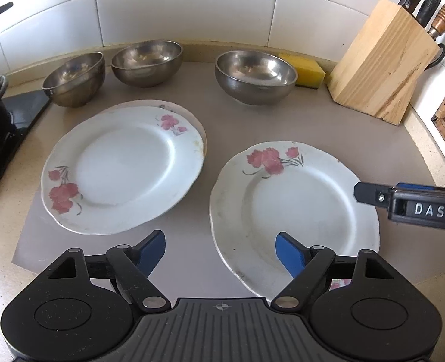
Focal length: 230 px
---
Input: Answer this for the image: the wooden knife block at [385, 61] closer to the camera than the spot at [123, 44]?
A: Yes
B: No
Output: A
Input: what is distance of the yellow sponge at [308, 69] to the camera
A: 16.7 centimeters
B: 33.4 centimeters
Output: B
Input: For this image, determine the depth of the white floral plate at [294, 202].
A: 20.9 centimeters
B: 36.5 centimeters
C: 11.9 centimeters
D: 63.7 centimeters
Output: A
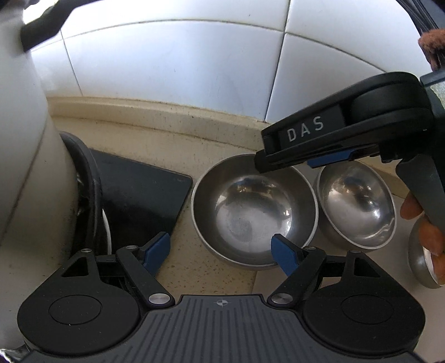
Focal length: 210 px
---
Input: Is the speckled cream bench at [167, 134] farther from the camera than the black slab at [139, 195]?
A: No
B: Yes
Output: B
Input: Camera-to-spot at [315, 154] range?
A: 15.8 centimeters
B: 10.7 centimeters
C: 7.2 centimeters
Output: B
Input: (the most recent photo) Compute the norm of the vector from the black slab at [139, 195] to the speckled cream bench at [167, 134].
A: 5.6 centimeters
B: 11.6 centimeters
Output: B
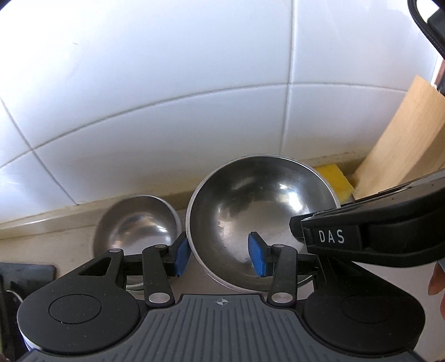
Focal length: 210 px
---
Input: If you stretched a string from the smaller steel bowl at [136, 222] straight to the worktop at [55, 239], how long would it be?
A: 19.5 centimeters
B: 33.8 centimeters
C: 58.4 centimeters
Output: A
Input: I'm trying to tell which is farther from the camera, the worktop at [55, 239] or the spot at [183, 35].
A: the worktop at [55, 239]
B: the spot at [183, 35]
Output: A
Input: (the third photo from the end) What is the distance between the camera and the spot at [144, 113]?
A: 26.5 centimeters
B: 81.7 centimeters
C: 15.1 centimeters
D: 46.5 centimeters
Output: A
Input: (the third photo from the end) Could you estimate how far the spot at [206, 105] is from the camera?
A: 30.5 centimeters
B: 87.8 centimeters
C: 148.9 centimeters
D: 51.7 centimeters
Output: A
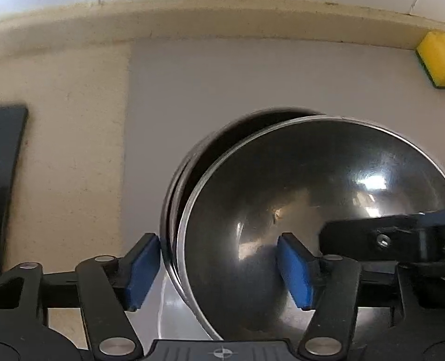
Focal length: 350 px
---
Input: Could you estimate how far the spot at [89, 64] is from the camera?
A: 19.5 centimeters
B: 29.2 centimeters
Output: B
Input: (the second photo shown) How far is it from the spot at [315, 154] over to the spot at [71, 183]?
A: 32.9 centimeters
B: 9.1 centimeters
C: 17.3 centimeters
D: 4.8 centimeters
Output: C
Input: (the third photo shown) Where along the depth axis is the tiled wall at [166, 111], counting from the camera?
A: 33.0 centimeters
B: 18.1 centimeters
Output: B
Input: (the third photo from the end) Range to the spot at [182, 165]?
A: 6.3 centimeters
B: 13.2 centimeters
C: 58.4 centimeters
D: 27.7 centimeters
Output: D
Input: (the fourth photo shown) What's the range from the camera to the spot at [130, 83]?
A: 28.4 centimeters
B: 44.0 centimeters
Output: A
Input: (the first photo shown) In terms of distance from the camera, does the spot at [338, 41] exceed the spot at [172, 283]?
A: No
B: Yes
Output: B
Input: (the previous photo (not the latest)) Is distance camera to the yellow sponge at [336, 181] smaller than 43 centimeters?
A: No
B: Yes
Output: B
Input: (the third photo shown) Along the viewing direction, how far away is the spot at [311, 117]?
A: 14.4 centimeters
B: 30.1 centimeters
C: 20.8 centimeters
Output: C
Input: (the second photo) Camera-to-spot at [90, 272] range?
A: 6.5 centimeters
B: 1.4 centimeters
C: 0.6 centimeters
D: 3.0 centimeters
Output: A
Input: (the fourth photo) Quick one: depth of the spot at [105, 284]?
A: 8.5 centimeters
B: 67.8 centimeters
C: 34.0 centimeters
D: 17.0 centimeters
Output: A
